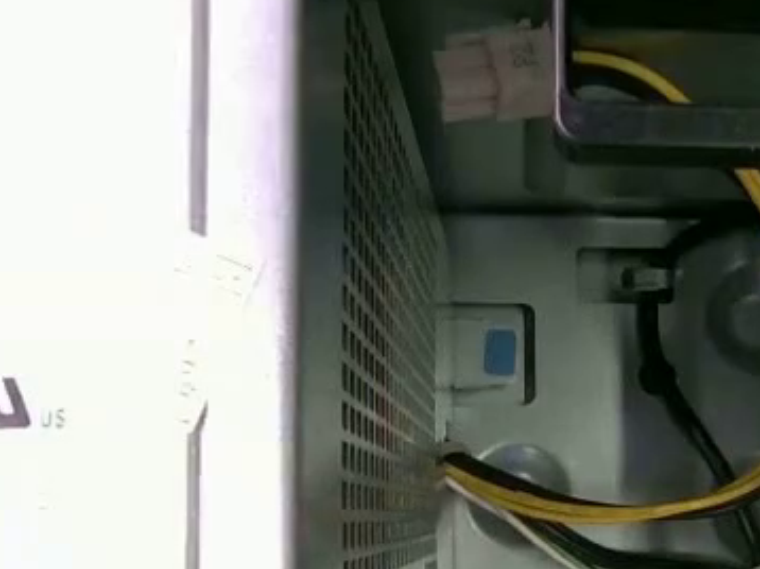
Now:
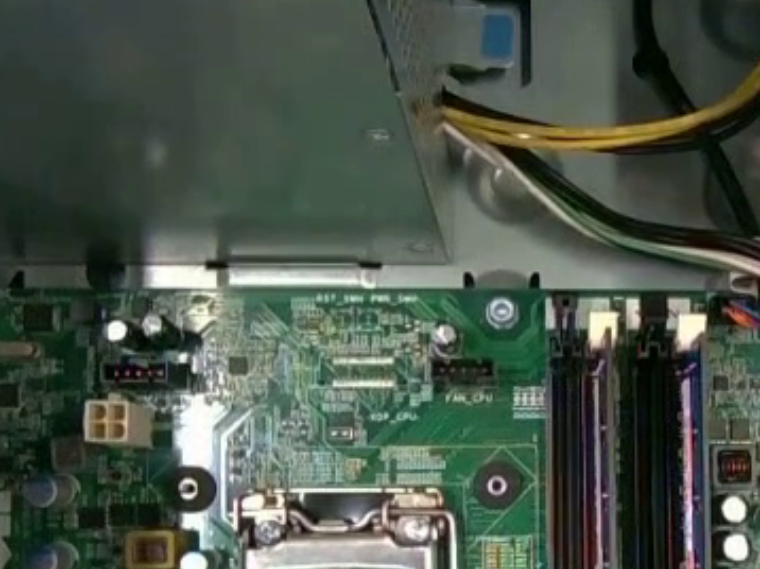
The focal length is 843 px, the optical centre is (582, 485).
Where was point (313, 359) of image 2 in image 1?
out of view
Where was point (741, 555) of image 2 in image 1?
out of view
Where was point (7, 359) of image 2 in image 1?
out of view
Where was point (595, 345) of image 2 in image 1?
out of view
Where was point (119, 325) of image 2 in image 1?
out of view
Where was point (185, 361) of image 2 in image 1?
out of view
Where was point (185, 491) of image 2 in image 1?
out of view
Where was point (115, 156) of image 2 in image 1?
out of view
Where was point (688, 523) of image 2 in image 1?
out of view
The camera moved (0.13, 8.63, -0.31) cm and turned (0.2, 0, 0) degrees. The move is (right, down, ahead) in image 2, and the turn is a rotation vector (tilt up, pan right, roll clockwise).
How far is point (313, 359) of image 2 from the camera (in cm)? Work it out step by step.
Match in image 1: out of view, so can't triangulate
Estimated depth ≈ 20.9 cm
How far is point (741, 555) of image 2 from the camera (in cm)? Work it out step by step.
Match in image 1: out of view, so can't triangulate
Estimated depth ≈ 20.2 cm
